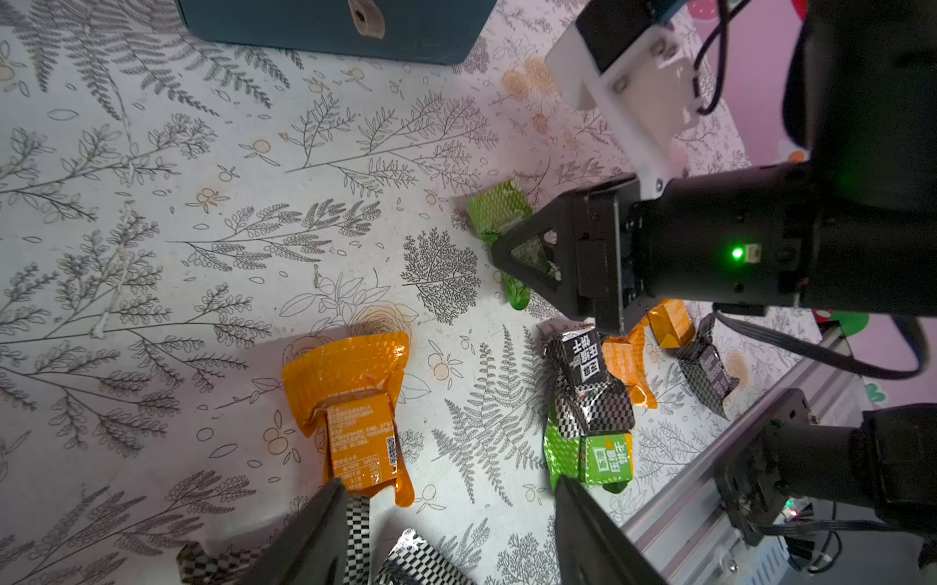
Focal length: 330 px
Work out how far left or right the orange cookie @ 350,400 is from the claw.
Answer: My estimate is 5.4 cm to the left.
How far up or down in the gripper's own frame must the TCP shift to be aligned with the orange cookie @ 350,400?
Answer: Go 2.9 cm down.
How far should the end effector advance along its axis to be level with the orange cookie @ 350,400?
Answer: 6.7 cm from the fingertips.
